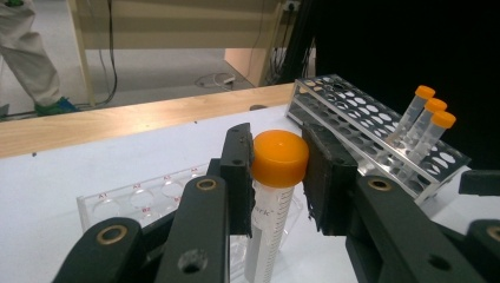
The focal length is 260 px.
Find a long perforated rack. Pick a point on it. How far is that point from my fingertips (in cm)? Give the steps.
Where the fingertips would meet: pixel (272, 146), depth ~ 11.2 cm
Long perforated rack: pixel (330, 103), depth ~ 37.8 cm
Ahead = object depth - fingertip depth = 37.8 - 11.2 = 26.6 cm
Right of the fingertips ~ 11.0 cm
Down from the fingertips ~ -5.9 cm
Distance = sqrt(ahead**2 + right**2 + down**2) = sqrt(26.6**2 + 11.0**2 + (-5.9)**2) = 29.4 cm
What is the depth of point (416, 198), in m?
0.30
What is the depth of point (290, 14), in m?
1.70
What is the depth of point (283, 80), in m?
1.64
